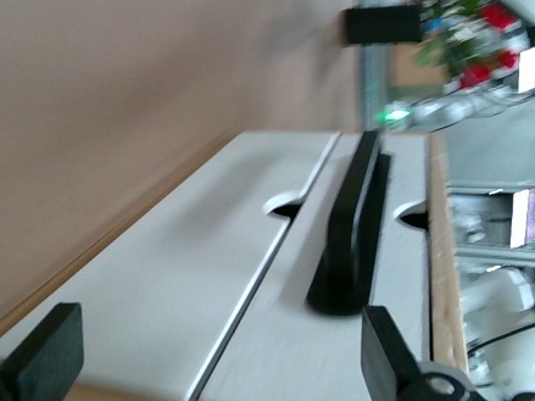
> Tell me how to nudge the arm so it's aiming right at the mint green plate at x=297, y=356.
not visible
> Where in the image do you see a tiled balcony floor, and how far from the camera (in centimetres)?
no tiled balcony floor in this image
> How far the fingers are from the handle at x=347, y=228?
7.9 centimetres
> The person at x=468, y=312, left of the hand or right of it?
no person in view
